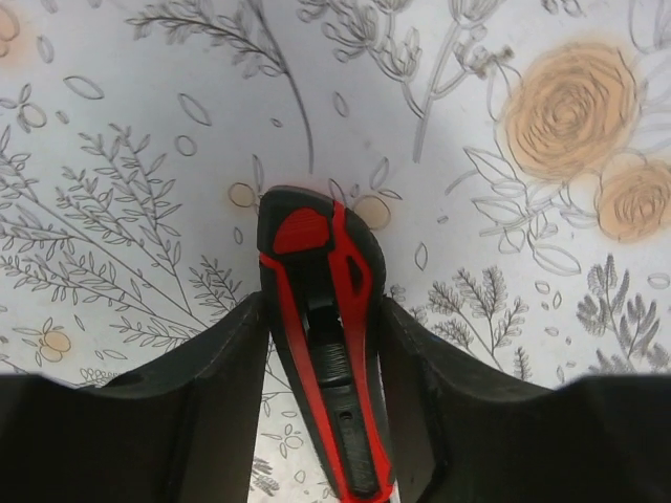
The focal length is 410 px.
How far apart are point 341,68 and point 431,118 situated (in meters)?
0.030

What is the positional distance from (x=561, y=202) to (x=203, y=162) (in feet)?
0.382

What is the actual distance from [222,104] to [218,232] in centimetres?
4.1

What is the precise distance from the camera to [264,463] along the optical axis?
0.191 meters

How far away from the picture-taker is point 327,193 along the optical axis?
0.437 feet

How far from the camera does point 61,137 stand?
12.5cm

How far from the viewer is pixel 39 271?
0.480 feet

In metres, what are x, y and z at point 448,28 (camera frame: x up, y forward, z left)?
(0.062, 0.112, -0.033)

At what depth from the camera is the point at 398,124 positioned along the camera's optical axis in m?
0.124

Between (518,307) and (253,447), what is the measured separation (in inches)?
4.15

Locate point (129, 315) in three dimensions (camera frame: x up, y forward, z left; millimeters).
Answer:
(-23, 154, 75)

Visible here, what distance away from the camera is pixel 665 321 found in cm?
15.5

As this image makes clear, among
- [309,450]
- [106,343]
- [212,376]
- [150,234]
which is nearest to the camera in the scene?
[212,376]

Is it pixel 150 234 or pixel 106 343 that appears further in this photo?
pixel 106 343

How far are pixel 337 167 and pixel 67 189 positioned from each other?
0.088m

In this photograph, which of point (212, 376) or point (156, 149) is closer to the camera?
point (212, 376)

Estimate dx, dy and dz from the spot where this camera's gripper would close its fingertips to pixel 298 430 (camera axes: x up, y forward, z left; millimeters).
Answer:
(-59, 32, 12)

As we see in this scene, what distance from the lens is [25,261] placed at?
0.473ft

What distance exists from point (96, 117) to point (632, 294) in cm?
19.3

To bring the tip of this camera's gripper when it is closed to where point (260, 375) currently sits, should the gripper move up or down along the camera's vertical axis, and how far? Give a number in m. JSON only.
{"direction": "down", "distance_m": 0.020}

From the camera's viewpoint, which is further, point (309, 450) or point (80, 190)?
point (309, 450)

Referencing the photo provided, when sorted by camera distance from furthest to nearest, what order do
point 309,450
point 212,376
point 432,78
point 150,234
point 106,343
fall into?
1. point 309,450
2. point 106,343
3. point 150,234
4. point 432,78
5. point 212,376

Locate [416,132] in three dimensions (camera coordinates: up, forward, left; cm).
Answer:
(3.7, 12.4, -2.7)

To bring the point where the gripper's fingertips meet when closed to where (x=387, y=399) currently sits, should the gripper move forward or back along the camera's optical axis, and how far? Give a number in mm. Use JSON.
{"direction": "back", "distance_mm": 24}

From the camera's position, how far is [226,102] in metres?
0.121

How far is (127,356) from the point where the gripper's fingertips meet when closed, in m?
0.083

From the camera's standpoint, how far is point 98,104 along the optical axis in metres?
0.121
